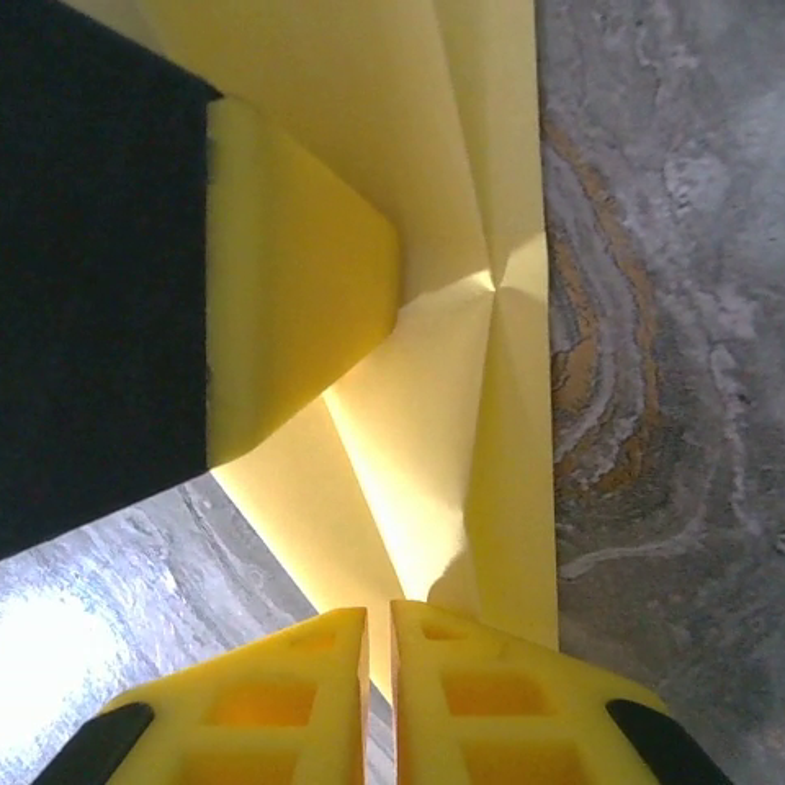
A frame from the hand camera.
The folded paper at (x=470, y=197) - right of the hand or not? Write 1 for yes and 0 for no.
1
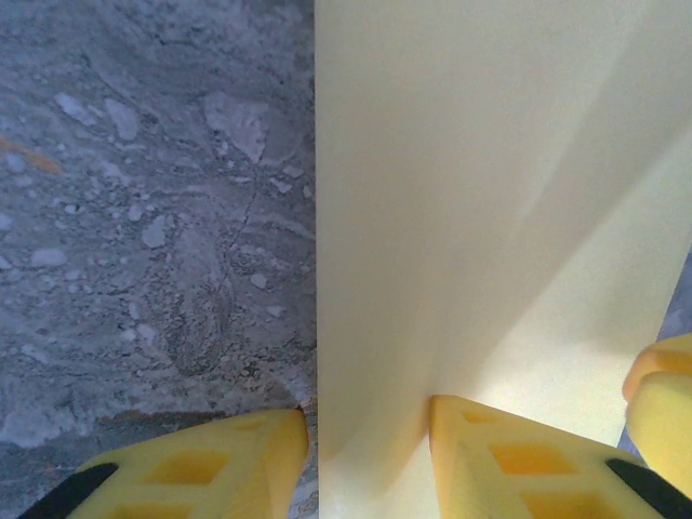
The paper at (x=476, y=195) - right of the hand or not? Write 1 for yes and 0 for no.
1
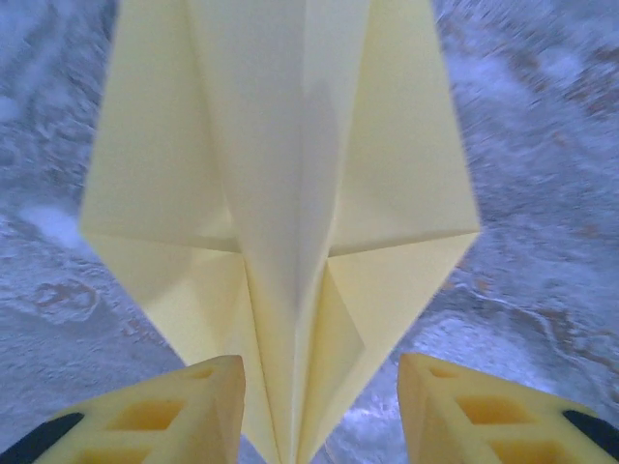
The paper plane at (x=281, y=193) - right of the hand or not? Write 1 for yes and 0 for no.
0
